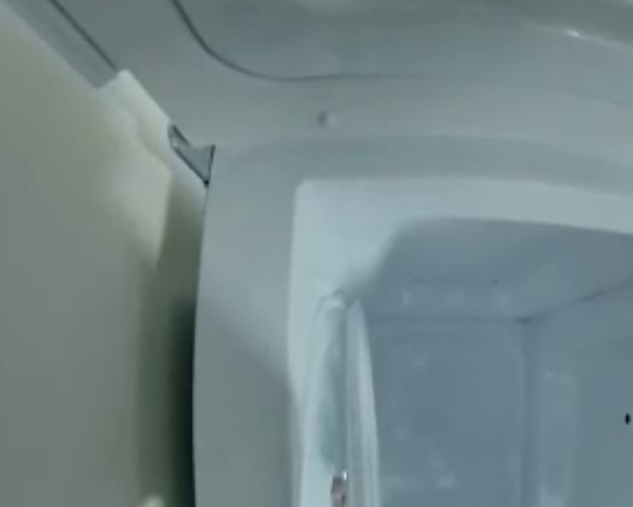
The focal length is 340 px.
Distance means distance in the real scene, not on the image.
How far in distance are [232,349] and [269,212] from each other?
0.130ft

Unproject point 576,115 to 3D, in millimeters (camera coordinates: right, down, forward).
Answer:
(61, -38, 74)

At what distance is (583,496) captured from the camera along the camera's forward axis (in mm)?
173

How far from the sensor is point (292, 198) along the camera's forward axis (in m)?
0.102

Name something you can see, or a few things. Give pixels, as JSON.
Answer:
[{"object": "glass turntable plate", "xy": [352, 441]}]

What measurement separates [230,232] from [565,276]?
20.0 cm

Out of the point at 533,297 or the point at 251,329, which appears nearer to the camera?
the point at 251,329

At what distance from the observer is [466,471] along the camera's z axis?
0.268 metres

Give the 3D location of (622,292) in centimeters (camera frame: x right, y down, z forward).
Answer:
(18.3, 1.1, 16.4)

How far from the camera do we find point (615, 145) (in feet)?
0.254

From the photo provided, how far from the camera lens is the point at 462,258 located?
0.206m

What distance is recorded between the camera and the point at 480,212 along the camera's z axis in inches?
4.54

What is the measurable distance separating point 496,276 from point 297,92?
207 mm

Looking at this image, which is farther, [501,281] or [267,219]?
[501,281]

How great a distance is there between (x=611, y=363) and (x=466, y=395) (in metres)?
0.148

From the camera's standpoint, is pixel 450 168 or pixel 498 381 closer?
pixel 450 168

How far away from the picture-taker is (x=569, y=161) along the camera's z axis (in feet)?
0.288

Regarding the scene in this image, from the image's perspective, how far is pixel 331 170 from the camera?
0.103 meters
